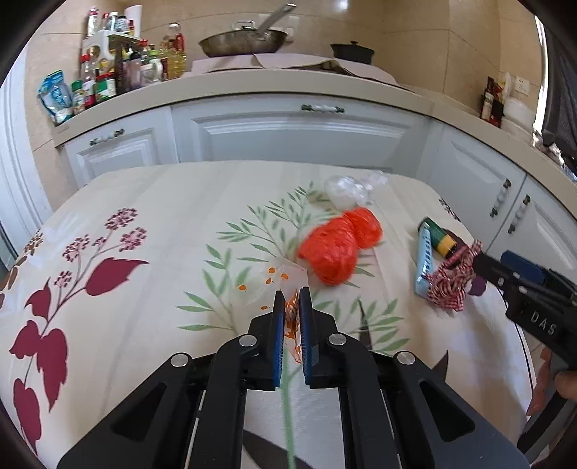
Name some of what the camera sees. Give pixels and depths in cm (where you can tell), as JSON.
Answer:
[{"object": "clear crumpled bag", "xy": [352, 189]}, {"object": "crumpled orange bag", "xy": [337, 247], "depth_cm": 16.0}, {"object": "light blue tube", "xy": [423, 256], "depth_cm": 19.4}, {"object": "red checked ribbon", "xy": [453, 285], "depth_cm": 14.9}, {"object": "flowered tablecloth", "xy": [144, 202], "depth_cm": 26.8}]

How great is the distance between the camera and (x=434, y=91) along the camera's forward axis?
584 millimetres

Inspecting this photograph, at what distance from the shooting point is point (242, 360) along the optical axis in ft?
0.227

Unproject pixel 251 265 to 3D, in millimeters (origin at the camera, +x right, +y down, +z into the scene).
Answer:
(-36, 20, 192)

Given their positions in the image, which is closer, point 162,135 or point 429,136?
point 162,135

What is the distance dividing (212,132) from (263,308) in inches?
19.65

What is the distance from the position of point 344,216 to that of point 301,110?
43.8 centimetres

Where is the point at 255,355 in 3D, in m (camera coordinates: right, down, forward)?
(-0.014, 0.043, 0.075)

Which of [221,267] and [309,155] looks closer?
[221,267]

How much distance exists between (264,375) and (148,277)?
0.537 feet

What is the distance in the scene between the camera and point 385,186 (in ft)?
1.084

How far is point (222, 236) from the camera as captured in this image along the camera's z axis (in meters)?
0.219

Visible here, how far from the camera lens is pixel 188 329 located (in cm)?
14.1

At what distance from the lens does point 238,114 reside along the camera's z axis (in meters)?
0.472

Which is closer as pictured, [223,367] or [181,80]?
[223,367]

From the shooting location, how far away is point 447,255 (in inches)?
7.97

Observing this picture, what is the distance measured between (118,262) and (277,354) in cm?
20.9

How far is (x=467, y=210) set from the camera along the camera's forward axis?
1.682 feet
